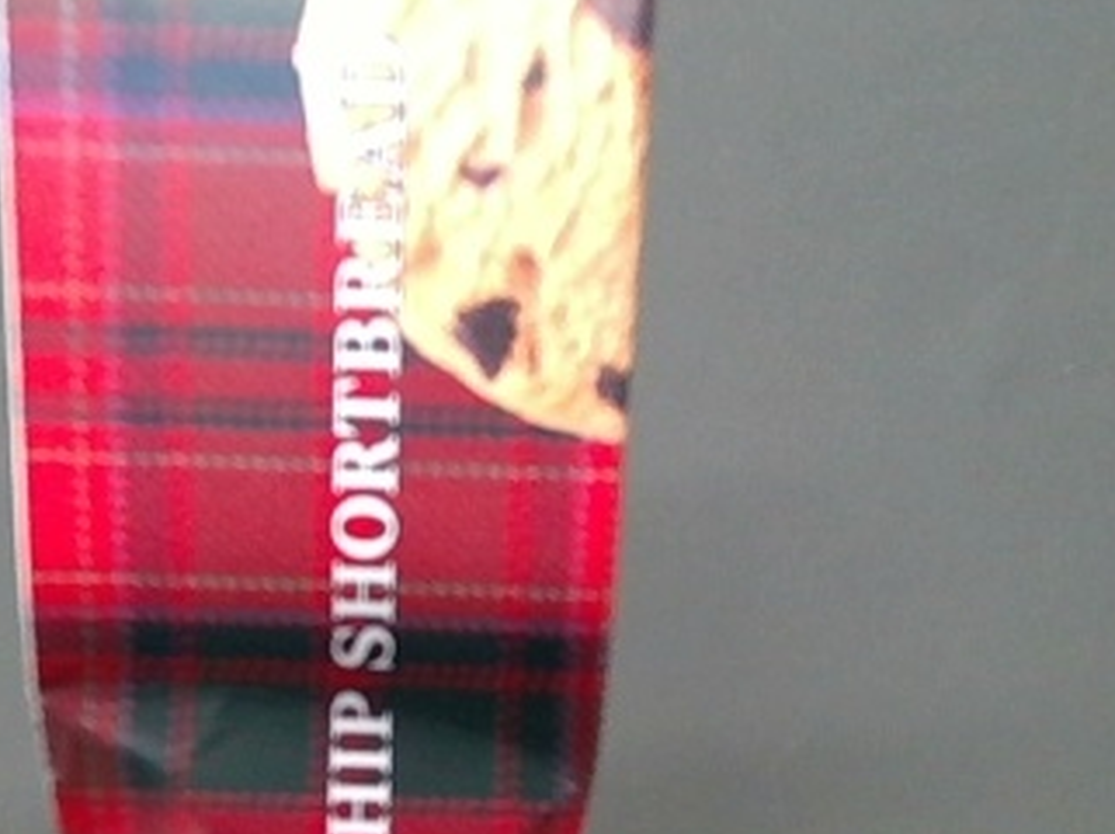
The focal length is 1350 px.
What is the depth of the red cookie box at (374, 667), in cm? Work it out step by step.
True size ≈ 3.6 cm
Edge pixels: (32, 667), (606, 667)
Size in pixels = 606 − 32 = 574 px
Distance = focal length × true size ÷ size in pixels = 1350 × 3.6 ÷ 574 = 8.5 cm
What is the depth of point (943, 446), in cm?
41.8
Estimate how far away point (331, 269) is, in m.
0.08
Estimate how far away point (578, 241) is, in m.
0.08
